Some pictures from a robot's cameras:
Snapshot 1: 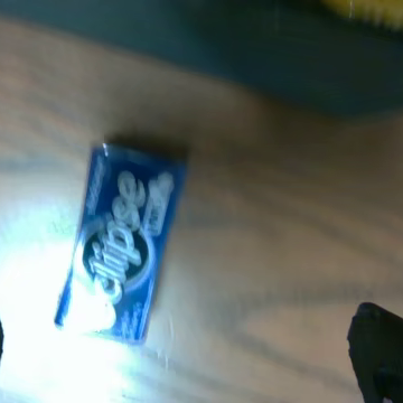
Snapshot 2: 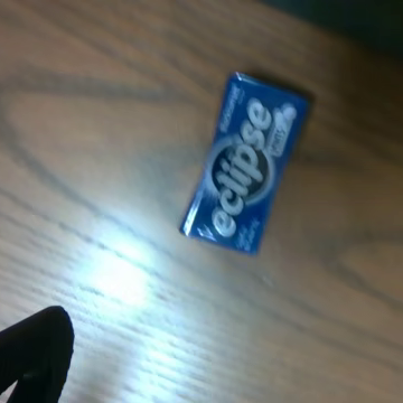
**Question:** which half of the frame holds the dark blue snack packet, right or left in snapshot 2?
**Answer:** Right

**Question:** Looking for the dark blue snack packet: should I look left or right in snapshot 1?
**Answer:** Left

